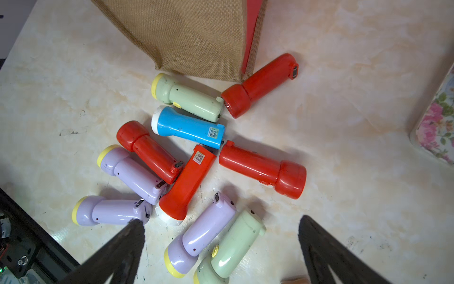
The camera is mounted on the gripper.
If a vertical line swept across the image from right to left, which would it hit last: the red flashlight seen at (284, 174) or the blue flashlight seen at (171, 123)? The blue flashlight
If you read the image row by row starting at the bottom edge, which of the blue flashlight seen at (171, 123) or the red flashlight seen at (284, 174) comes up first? The red flashlight
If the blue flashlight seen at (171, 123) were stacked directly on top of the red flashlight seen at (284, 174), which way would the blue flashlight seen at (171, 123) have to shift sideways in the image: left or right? Right
